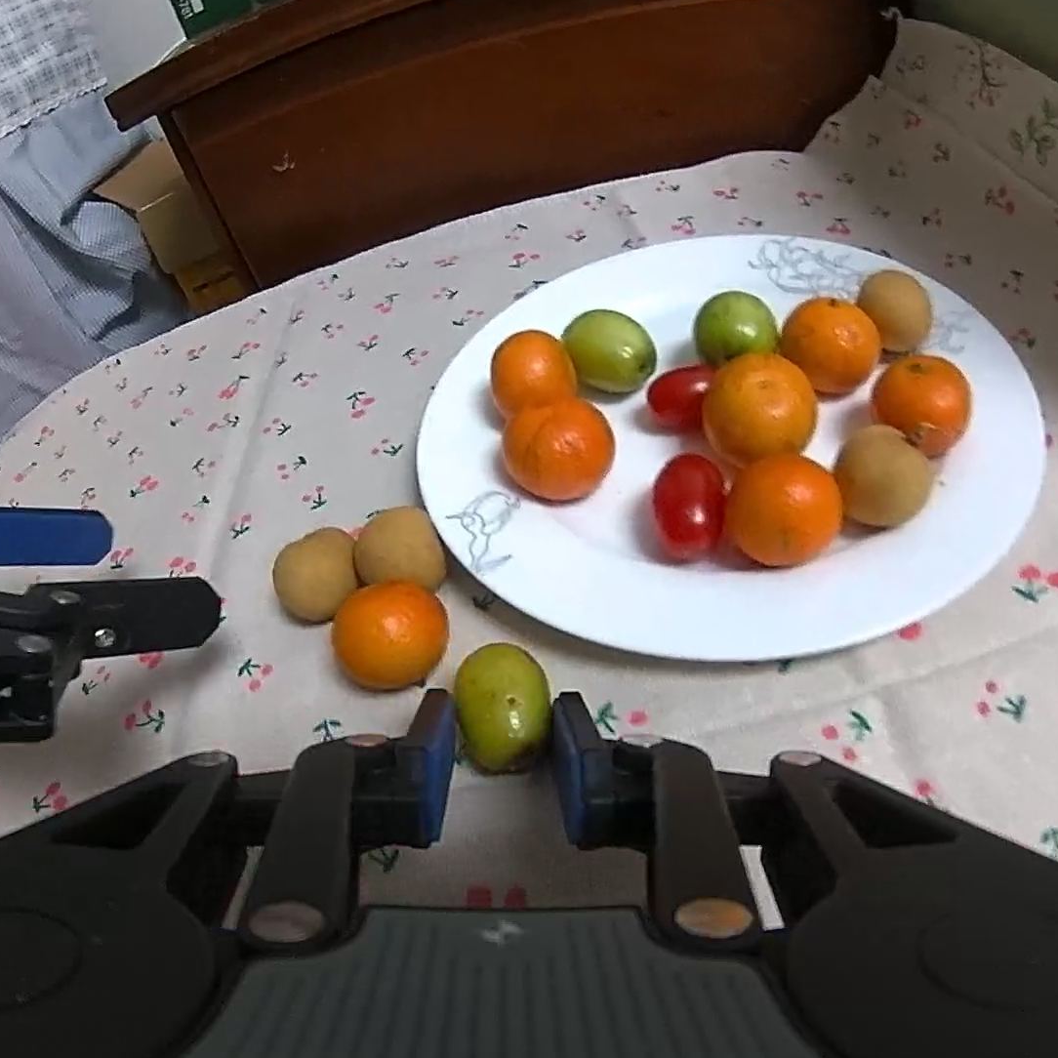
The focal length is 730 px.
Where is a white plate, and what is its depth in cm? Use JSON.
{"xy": [949, 583], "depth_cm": 15.1}
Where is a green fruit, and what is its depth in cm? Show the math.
Pixel: (504, 707)
Edges: (494, 643), (513, 771)
Apparent size = √((513 - 494)² + (771 - 643)²) = 129 px
True size ≈ 2.8 cm
Depth = focal length × true size / apparent size = 730 × 2.8 / 129 = 15.8 cm
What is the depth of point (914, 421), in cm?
17.5
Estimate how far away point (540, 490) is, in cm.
21.0
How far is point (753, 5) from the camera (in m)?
0.30
